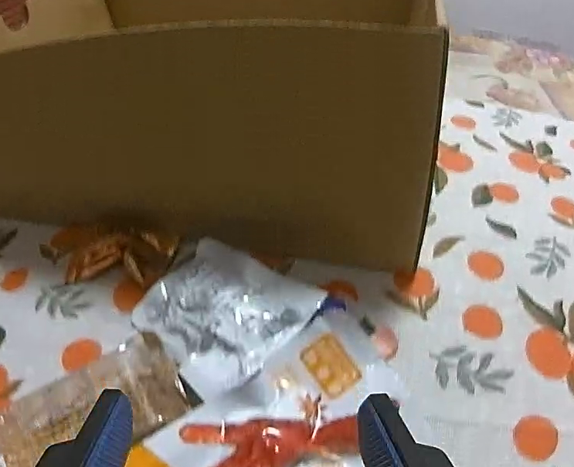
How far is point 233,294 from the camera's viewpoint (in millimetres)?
197

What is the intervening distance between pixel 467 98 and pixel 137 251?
0.98m

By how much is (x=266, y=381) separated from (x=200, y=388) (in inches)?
1.08

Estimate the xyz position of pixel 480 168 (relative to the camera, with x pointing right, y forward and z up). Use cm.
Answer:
(13.1, 30.1, 4.5)

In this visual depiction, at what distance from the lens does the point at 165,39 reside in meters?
0.17

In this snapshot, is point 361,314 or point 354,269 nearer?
point 361,314

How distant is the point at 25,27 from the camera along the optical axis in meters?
0.31

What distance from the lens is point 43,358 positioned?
0.20m

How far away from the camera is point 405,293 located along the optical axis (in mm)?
223

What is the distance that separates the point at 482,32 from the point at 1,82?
2.15 m

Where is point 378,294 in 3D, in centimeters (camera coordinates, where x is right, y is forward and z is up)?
(4.4, 22.3, -2.8)

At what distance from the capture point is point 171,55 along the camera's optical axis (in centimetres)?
17.7

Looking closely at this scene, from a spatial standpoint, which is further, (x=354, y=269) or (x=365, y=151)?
(x=354, y=269)

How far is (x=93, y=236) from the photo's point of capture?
0.837ft

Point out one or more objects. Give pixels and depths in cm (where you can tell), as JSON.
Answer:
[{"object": "silver pouch", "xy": [226, 321], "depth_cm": 18.8}, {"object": "cardboard box", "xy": [195, 127], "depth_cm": 20.1}, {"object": "copper-foil packet", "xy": [122, 251], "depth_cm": 23.3}, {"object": "brown cracker pack", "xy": [88, 394]}]

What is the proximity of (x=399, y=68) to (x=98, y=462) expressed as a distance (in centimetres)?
15.3

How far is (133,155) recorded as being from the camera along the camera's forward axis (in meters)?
0.22

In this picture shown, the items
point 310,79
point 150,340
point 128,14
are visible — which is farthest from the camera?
point 128,14
